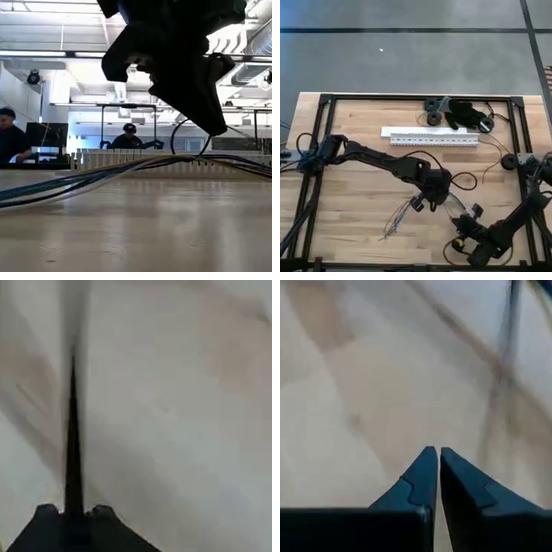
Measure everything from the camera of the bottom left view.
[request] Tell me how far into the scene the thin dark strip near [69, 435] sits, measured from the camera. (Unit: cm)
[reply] roughly 16.9 cm
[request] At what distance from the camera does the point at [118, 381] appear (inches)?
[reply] roughly 6.9 in
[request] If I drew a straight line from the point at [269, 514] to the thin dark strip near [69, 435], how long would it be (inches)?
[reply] roughly 3.1 in
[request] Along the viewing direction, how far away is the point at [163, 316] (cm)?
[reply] roughly 18.2 cm
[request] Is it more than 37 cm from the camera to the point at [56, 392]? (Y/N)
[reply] N
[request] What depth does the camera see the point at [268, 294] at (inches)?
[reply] roughly 7.3 in
